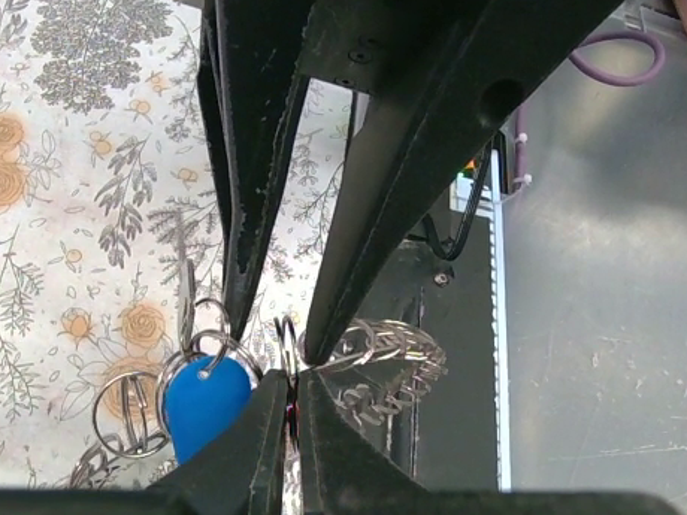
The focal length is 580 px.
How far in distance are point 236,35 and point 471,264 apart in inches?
14.35

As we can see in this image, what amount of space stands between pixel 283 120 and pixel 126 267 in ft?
0.94

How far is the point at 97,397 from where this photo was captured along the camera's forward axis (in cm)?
32.0

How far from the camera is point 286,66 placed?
0.11 meters

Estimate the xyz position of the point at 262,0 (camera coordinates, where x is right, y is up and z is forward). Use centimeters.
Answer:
(-1.4, 4.3, 9.9)

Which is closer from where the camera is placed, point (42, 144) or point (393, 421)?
point (393, 421)

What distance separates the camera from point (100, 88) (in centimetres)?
43.2

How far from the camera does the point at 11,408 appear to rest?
0.31m

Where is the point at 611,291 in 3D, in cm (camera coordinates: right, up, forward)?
(21.5, -2.8, 48.0)

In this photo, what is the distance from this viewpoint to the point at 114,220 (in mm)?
382

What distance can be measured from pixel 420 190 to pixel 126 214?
31.0 cm

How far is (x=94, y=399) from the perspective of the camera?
1.054 ft

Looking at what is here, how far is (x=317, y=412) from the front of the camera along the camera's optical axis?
108 millimetres

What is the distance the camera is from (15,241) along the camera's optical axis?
1.162 ft

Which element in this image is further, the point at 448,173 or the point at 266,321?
the point at 266,321

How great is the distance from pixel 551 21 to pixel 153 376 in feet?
0.98

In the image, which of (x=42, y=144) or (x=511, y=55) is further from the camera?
(x=42, y=144)

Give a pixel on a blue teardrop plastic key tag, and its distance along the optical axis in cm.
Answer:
(203, 405), 13.3 cm
